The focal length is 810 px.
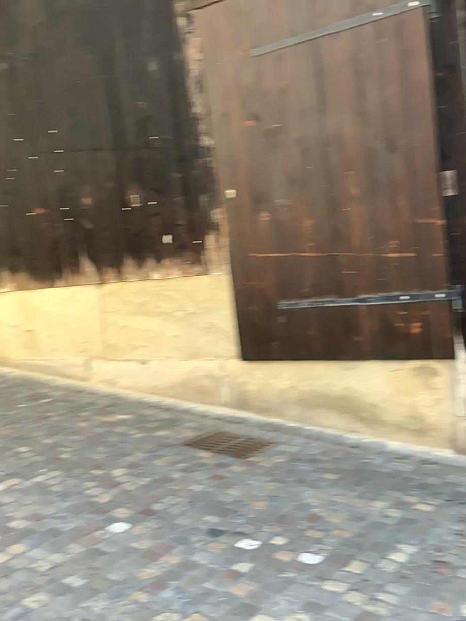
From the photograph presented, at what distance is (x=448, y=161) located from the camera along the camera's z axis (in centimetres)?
443

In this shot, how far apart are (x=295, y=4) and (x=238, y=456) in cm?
270

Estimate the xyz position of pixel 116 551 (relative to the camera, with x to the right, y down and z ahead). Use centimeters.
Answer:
(-51, 105, 355)

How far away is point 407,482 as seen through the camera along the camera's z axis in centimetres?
427

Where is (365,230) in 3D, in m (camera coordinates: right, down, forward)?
(0.78, -0.47, 4.80)

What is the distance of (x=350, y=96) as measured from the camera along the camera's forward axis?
4735 millimetres

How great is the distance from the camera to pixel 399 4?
4472 mm

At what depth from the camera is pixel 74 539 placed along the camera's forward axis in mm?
3664

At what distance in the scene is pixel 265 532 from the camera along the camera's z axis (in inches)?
147

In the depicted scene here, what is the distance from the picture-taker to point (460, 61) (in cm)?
431

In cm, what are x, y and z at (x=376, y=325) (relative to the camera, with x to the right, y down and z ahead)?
(85, 9, 484)

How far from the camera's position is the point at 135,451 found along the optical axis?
4830 mm

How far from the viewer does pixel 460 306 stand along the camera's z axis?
452 cm
